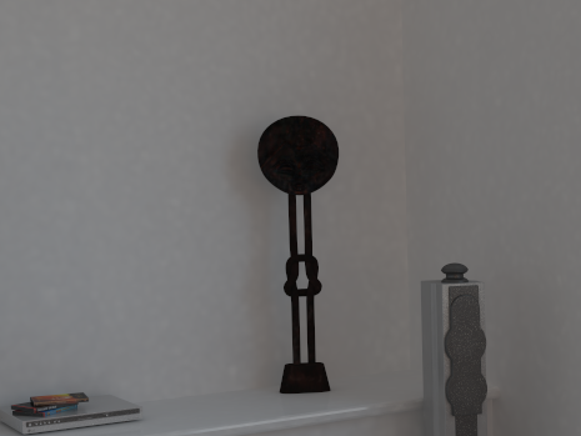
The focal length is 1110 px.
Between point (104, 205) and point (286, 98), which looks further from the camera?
point (286, 98)

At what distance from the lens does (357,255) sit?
492cm

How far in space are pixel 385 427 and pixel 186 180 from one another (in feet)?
4.18

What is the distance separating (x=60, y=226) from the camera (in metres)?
4.30

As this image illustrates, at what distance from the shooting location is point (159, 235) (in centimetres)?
448

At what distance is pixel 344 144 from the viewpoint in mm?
4889

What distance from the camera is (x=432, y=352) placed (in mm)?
4107

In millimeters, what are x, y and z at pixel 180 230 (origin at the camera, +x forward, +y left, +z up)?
(4525, 442, -52)

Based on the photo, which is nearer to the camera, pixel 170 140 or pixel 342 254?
pixel 170 140

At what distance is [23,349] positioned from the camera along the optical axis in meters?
4.22

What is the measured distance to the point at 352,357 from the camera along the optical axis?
4.91m

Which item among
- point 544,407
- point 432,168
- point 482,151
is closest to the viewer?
point 544,407

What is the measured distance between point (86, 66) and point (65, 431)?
1399 millimetres

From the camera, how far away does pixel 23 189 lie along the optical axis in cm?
423

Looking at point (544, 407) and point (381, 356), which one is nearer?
point (544, 407)

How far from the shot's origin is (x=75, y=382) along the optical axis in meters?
4.32

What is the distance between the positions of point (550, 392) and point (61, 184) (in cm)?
204

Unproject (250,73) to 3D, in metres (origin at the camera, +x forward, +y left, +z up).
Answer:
(4.68, 0.16, 0.60)

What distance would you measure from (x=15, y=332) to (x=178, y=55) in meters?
1.27

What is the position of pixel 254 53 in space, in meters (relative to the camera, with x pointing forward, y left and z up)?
(4.69, 0.15, 0.69)

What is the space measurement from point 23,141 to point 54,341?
2.50ft

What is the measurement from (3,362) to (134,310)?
1.77 feet

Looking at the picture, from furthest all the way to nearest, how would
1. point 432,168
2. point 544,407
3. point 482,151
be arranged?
1. point 432,168
2. point 482,151
3. point 544,407
